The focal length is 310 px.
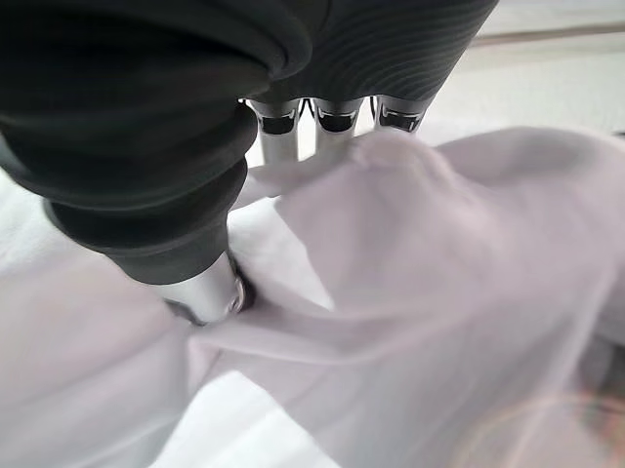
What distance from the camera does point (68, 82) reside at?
1.83 inches

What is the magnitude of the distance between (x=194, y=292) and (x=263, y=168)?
0.045m

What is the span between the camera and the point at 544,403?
3.32 inches

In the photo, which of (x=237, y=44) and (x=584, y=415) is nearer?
(x=237, y=44)

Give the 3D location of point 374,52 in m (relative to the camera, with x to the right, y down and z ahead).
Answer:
(0.023, -0.059, 0.092)

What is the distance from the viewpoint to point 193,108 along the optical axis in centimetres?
6.0

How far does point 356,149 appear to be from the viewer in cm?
8.9

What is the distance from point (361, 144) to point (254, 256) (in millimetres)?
45

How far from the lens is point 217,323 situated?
84mm

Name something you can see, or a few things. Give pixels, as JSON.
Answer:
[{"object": "cloth", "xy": [409, 292]}]

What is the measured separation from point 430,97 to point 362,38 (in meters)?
0.045

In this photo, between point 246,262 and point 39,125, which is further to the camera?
point 246,262

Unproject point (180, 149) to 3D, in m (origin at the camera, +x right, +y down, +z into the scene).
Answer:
(-0.024, -0.020, 0.061)

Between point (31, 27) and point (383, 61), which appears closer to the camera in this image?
point (31, 27)

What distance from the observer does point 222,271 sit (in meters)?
0.075

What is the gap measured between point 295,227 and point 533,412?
8.3cm

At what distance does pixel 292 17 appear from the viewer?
58 mm

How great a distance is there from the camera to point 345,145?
3.56 inches
